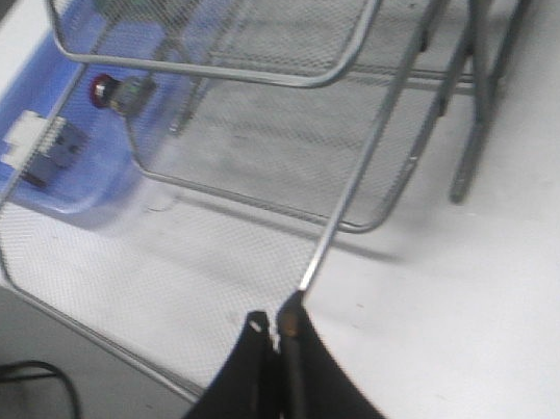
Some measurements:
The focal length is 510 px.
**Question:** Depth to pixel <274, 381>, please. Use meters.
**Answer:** 0.090 meters.

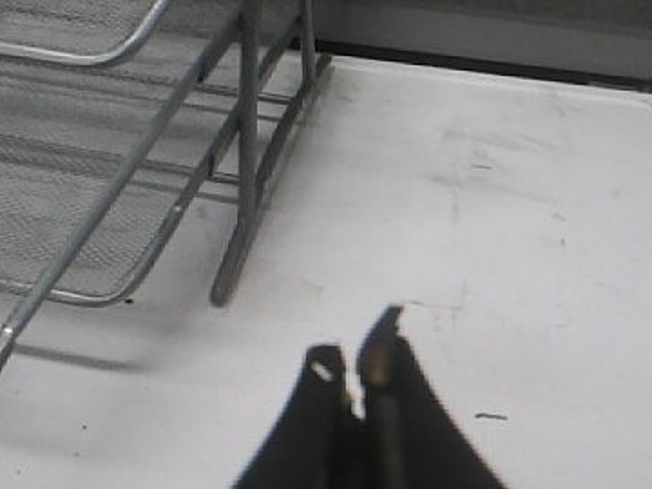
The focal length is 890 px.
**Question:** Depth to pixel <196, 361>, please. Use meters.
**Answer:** 0.459 meters.

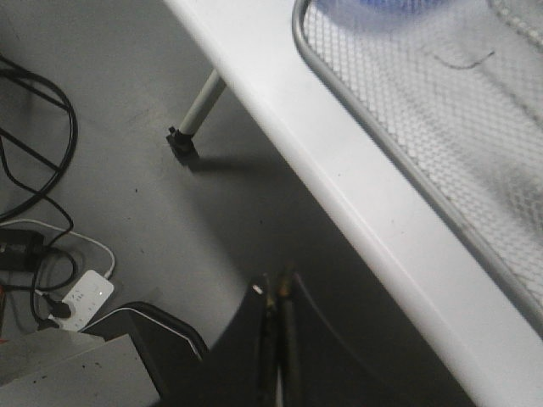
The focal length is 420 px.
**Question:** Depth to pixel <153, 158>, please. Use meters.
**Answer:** 0.998 meters.

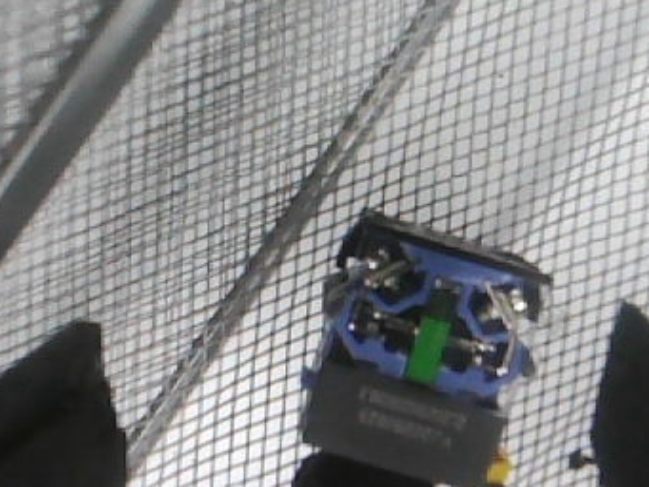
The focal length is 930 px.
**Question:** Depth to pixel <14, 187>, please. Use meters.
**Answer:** 0.113 meters.

